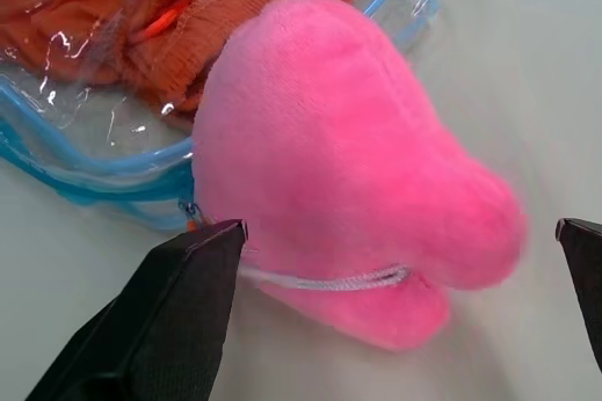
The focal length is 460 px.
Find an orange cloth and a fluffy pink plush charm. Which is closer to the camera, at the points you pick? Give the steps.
Orange cloth: pixel (140, 13), depth: about 19.6 cm
Fluffy pink plush charm: pixel (326, 148), depth: about 10.3 cm
Compare the depths: 10.3 < 19.6
Closer to the camera: fluffy pink plush charm
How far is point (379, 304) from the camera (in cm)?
12.5
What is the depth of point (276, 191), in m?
0.111
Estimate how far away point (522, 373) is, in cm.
13.9
